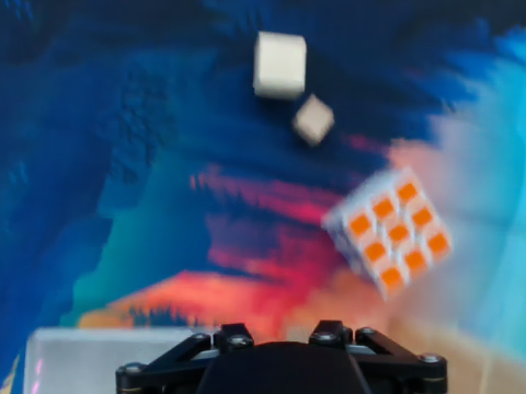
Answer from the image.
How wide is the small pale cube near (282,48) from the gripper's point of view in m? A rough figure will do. 0.03 m
